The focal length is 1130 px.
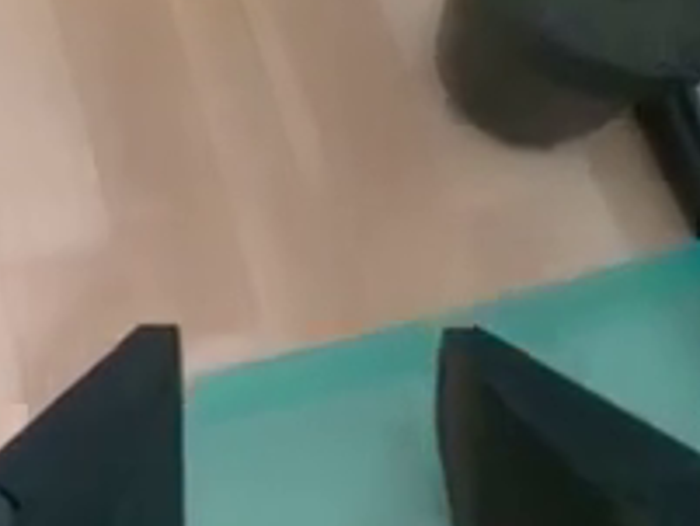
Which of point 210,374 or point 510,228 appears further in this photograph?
point 510,228

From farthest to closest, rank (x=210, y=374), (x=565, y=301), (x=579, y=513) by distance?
(x=565, y=301)
(x=210, y=374)
(x=579, y=513)

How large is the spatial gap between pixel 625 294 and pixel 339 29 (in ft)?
0.534

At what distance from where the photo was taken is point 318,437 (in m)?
0.425

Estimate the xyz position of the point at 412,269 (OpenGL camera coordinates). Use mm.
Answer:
(23, -2, -459)

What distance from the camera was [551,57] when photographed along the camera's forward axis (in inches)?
16.44

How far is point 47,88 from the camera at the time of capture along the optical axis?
0.445 m

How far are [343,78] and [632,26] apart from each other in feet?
0.402

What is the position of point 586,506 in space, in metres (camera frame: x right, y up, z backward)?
(0.015, -0.015, -0.075)

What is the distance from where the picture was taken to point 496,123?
481 mm

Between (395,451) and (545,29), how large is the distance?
164 mm

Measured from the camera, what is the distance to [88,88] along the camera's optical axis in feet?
1.477

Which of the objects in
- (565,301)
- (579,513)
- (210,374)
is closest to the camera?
(579,513)

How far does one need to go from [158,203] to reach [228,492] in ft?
0.379

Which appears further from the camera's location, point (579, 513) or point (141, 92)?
point (141, 92)

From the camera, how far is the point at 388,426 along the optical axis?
1.419 ft

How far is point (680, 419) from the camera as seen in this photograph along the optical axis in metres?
0.463

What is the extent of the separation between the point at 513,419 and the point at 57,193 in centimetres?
37.0

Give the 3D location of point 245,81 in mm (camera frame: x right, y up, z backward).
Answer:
(-45, 77, -470)

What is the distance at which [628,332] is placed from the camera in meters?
0.472

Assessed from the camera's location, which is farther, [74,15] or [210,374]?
[74,15]

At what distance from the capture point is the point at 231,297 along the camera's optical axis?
0.435m

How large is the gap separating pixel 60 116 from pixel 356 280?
0.137 metres
